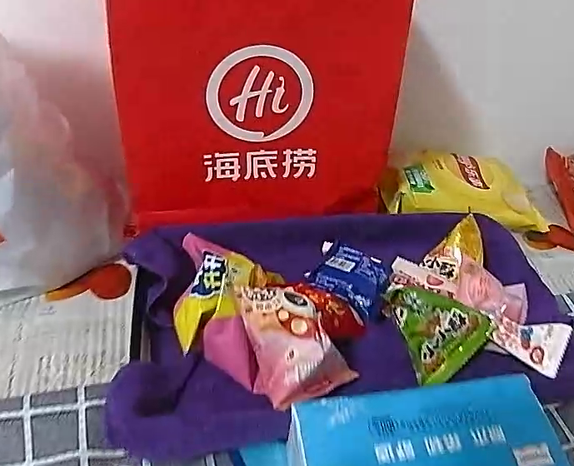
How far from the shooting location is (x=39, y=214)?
14.99 inches

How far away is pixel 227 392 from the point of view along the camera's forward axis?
0.34m

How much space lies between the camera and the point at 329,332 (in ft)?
1.20

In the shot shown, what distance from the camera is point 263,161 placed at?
434mm

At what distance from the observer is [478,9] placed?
50.1 cm

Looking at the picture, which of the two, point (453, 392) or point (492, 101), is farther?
point (492, 101)

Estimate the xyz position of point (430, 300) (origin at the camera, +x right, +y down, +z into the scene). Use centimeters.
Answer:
(9.8, 4.5, 33.7)

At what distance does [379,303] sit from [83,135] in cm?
33.6

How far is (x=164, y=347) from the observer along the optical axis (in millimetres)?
368

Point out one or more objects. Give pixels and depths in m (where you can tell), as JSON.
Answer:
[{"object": "purple cloth", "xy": [207, 415]}, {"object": "yellow chip bag", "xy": [461, 182], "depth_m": 0.519}, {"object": "red paper bag", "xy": [257, 91], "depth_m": 0.396}, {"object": "blue tissue pack", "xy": [416, 465], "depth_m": 0.240}]

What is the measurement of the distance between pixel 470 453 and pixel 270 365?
0.455 feet

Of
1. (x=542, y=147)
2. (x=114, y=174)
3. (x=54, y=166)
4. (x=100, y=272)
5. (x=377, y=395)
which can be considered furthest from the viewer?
(x=542, y=147)

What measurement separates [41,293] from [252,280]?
0.21m

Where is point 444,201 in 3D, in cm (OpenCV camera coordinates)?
(15.6, -3.5, 49.8)

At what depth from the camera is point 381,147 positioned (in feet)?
1.44

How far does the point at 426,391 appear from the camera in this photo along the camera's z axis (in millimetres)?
280

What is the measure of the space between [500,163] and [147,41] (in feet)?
1.38

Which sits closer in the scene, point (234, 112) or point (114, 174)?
point (234, 112)
